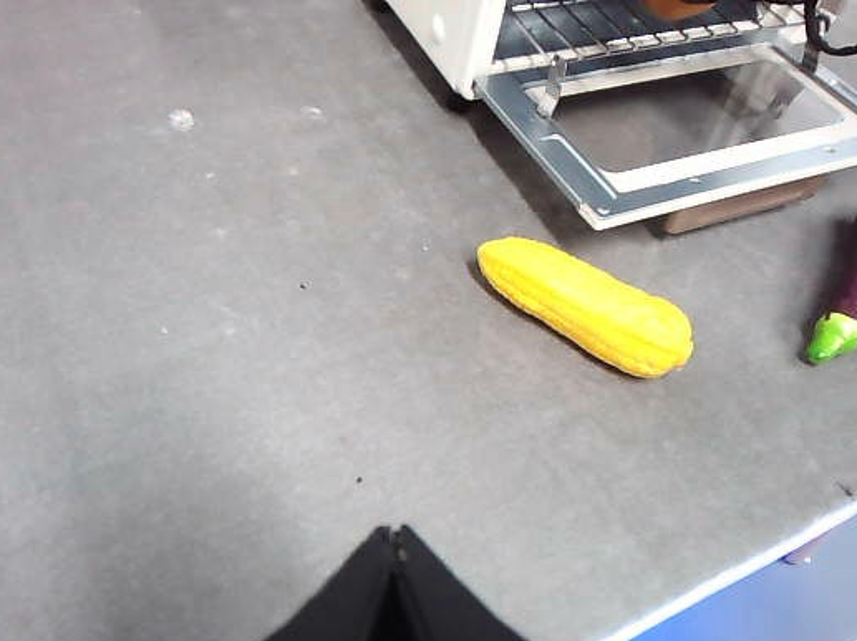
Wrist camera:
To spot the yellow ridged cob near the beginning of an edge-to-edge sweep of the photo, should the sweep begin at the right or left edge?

right

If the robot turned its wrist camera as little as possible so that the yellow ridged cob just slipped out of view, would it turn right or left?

left

